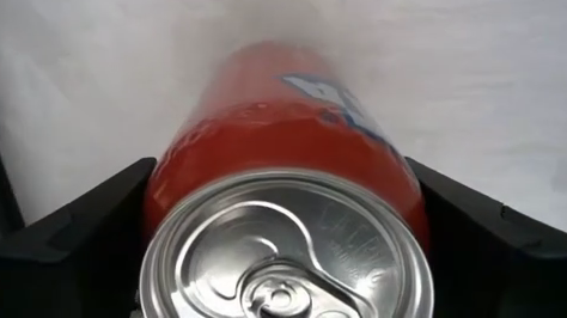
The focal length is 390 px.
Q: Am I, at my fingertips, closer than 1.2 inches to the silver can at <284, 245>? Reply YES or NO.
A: NO.
